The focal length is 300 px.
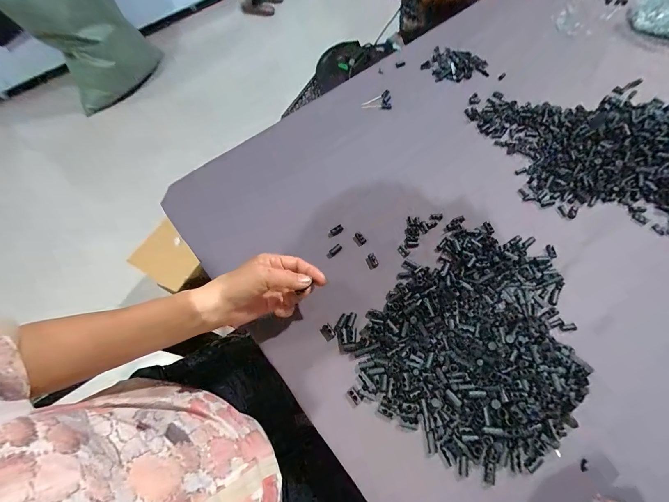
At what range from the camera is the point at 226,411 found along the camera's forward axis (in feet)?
1.244

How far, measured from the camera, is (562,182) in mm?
455

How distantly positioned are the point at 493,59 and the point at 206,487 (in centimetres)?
82.7

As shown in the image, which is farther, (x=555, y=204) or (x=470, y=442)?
(x=555, y=204)

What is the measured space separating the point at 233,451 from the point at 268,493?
6.9 cm

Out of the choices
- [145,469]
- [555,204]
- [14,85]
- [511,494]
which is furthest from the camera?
[14,85]

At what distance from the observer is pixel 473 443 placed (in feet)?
1.016

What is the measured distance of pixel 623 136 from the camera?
447 mm

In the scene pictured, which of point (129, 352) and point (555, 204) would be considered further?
point (555, 204)

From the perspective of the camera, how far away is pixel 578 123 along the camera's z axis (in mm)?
492

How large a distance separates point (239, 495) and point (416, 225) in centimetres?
37.8

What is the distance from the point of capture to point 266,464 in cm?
36.1

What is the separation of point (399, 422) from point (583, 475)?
7.12 inches

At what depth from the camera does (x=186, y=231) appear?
0.599m

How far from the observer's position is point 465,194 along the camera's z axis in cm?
46.7

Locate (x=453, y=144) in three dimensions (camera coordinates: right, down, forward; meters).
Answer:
(0.208, -0.187, 0.535)

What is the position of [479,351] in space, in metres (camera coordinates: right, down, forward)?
(0.162, 0.112, 0.341)

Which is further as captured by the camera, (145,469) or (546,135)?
(546,135)

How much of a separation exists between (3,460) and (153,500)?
12.4 centimetres

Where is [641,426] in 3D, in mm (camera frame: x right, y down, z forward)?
(319, 183, 318)

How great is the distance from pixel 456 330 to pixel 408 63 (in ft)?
1.796

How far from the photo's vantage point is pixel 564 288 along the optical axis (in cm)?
38.6

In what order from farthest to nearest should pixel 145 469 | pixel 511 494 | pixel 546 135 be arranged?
pixel 546 135
pixel 511 494
pixel 145 469
